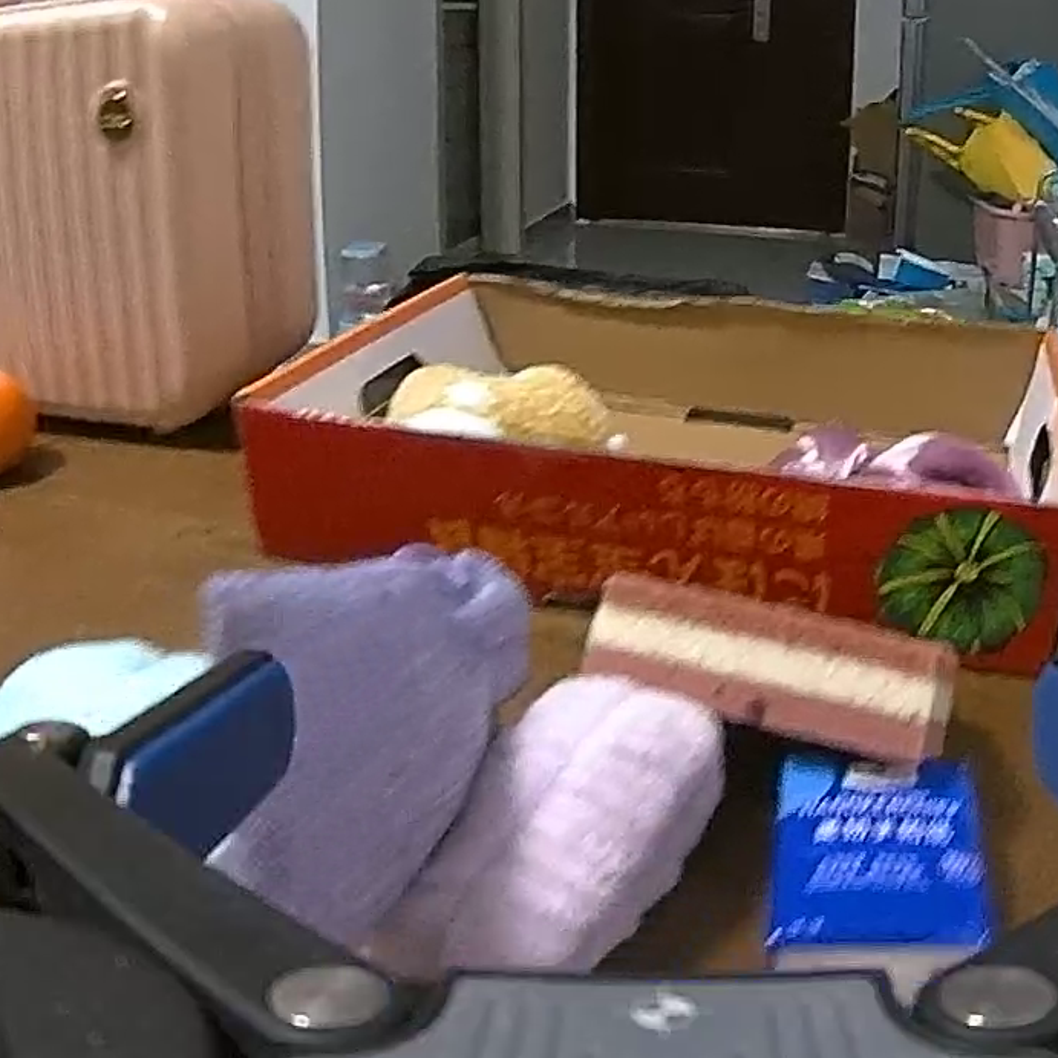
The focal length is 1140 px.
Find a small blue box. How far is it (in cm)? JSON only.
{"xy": [881, 853], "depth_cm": 26.2}
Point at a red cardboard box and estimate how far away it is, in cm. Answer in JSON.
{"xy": [666, 516], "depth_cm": 39.6}
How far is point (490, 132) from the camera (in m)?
4.031
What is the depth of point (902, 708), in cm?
28.5
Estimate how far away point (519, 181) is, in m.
4.138
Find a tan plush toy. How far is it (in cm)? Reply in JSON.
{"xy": [513, 404], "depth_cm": 49.8}
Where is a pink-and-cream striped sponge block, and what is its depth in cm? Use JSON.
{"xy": [773, 669], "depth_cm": 29.7}
